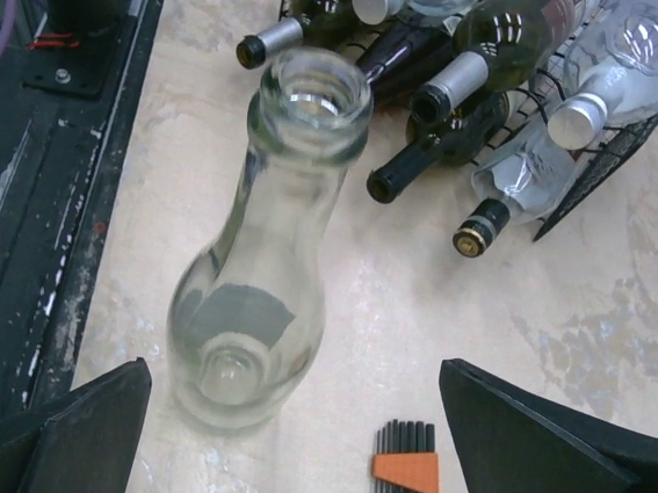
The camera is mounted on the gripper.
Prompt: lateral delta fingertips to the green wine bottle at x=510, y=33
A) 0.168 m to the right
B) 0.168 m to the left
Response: A)

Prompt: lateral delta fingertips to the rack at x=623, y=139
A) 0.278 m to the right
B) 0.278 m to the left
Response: A)

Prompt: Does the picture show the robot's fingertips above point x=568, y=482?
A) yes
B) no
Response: A)

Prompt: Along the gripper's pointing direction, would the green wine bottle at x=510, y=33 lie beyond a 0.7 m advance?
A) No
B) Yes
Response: A)

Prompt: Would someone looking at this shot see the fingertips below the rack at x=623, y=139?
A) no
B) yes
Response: B)

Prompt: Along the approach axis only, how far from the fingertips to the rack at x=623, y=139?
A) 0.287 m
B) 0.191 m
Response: A)

